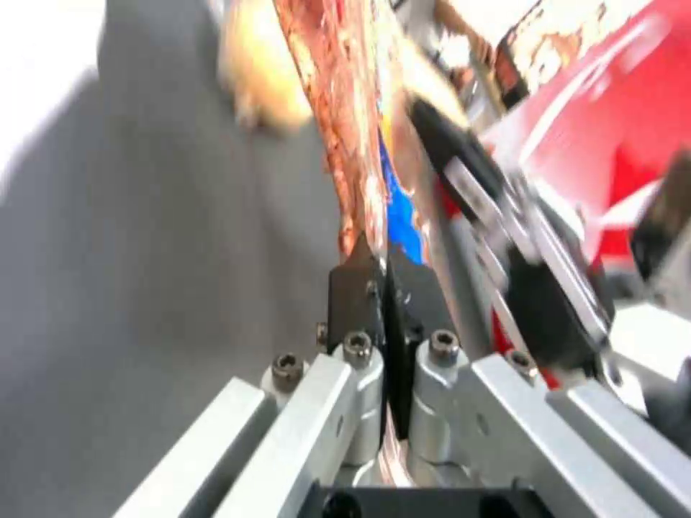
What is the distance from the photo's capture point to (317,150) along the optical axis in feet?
1.029

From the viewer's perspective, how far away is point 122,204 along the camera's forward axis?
6.75 inches

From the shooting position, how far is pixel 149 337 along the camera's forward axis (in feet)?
0.520

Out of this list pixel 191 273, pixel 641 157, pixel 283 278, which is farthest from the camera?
pixel 641 157

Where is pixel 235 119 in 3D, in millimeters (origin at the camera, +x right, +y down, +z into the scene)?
(-78, -75, 250)

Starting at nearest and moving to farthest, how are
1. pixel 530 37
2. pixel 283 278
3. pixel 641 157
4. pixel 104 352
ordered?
pixel 104 352 < pixel 283 278 < pixel 641 157 < pixel 530 37

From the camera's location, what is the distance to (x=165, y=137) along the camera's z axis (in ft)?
0.668

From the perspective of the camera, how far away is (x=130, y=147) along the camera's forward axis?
0.186 meters

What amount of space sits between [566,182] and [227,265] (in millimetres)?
307

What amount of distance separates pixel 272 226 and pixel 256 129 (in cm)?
6.4

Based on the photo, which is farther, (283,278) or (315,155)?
(315,155)

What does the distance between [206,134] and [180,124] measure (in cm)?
1.7

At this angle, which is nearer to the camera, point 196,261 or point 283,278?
point 196,261

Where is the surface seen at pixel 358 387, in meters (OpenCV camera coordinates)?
(0.004, 0.025, 0.092)

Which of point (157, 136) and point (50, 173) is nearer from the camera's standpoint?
point (50, 173)

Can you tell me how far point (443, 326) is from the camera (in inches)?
4.13

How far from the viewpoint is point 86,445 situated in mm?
129

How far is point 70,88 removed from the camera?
173mm

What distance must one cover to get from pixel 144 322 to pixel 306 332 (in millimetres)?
96

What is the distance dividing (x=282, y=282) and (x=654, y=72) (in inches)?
12.64

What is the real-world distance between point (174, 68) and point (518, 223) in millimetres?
217

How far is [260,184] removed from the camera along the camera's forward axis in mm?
246

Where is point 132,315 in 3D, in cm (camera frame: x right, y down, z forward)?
(-9.6, 1.9, 15.7)
